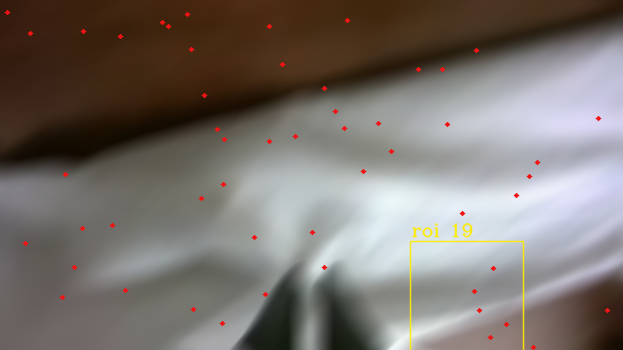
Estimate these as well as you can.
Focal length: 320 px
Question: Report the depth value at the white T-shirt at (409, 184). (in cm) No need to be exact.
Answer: roughly 14 cm

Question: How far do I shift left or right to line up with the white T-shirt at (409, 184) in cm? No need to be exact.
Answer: right 4 cm

